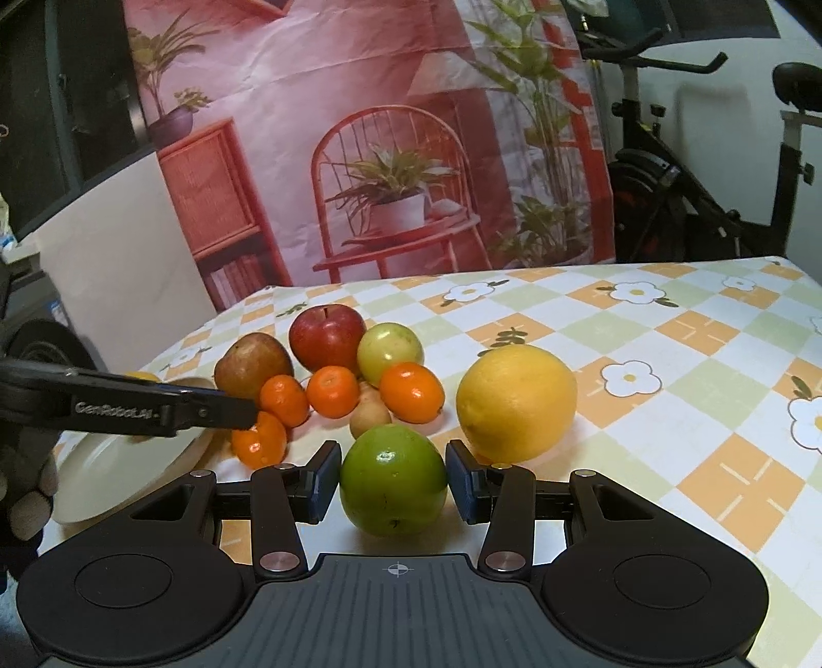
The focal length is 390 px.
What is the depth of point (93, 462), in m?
0.30
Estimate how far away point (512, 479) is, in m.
0.10
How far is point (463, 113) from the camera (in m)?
0.89
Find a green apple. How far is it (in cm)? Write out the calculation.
Position in the image: (389, 344)
Edges: (358, 365), (415, 335)
Span in pixels = √((415 − 358)² + (365 − 335)²) = 64 px
Actual span ≈ 4.7 cm
Depth = focal length × actual span / span in pixels = 390 × 4.7 / 64 = 28.6 cm
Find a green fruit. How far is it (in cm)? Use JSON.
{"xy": [392, 476], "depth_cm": 13.3}
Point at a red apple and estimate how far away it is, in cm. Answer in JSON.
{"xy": [323, 337], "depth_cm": 29.4}
